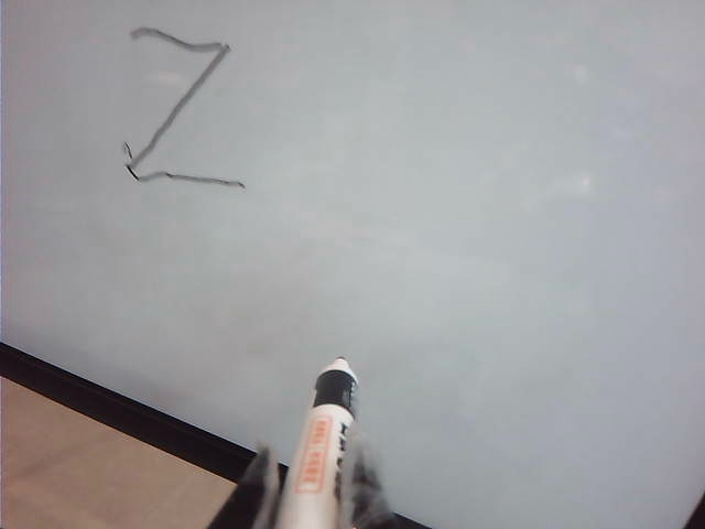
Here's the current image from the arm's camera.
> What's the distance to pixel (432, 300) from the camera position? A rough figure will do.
36 cm
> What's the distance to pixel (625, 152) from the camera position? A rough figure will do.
29 cm
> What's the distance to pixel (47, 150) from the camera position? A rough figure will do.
46 cm
